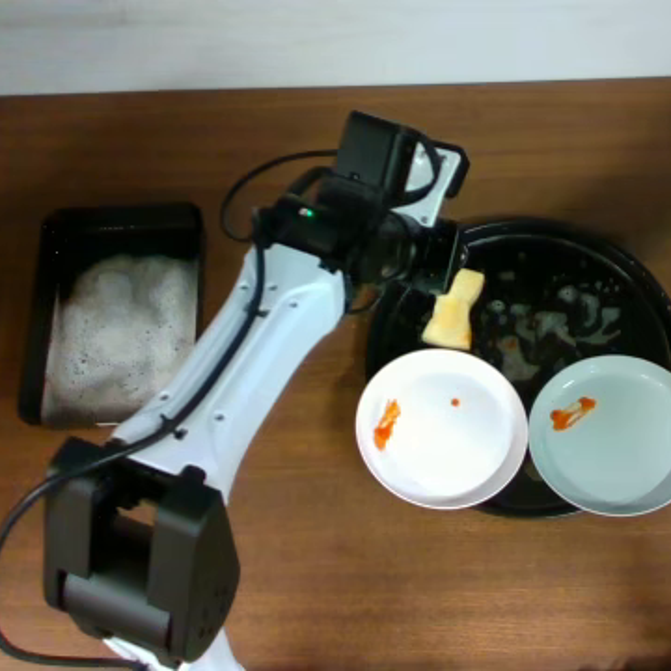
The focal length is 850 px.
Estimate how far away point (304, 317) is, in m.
0.541
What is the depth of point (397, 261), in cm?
70.0
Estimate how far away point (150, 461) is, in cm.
45.5
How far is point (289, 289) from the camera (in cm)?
54.1
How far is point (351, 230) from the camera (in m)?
0.578
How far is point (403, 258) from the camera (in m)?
0.705
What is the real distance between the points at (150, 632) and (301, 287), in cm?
21.9
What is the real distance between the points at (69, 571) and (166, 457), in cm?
8.6
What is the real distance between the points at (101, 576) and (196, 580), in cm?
6.6
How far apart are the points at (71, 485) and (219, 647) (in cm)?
21.8
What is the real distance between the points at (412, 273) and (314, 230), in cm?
18.0
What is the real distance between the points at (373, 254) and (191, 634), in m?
0.271
